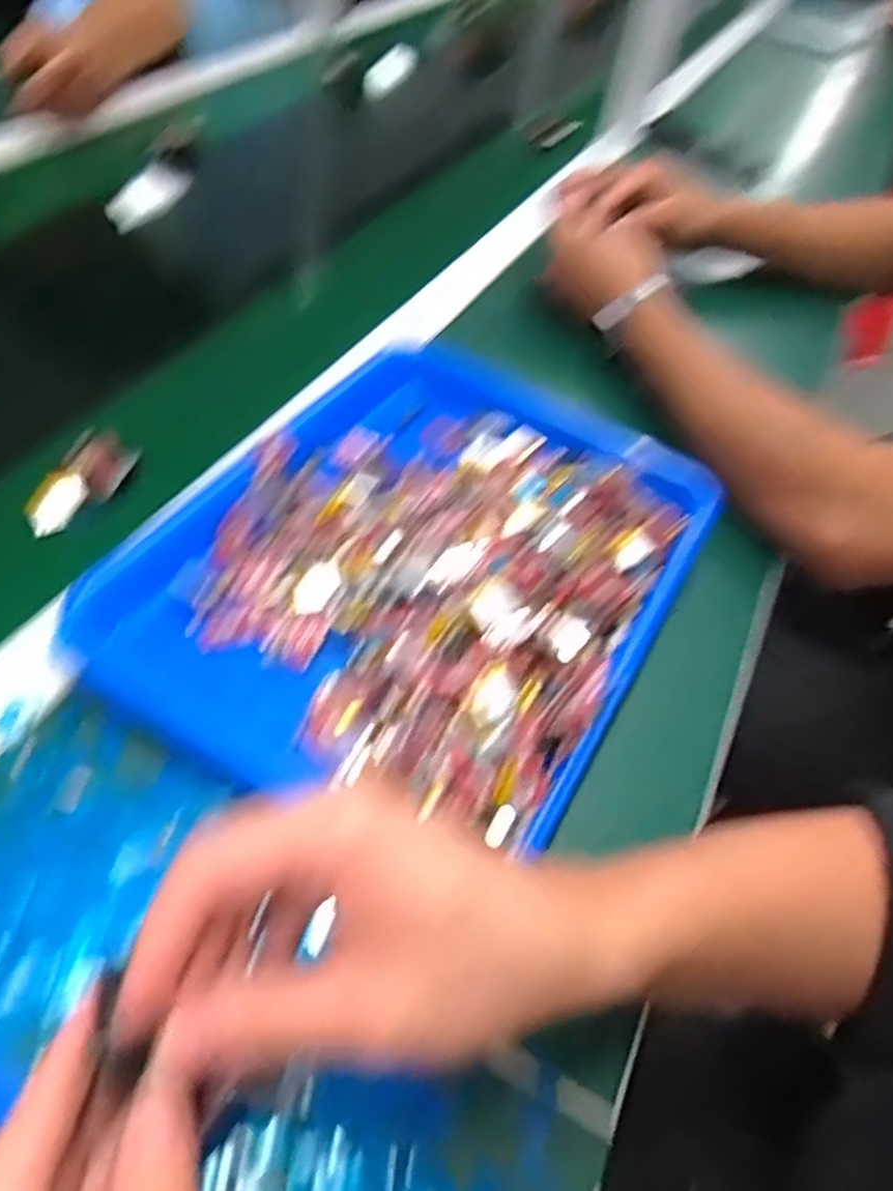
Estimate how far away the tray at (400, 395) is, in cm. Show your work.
Edge pixels: (70, 590), (555, 836)
Real size ≈ 30.3 cm
Size in pixels = sqrt((555 - 70)^2 + (836 - 590)^2) = 544 px
Focal length ≈ 790 px
Distance from the camera = focal length * real size / size in pixels = 790 * 30.3 / 544 = 44.0 cm
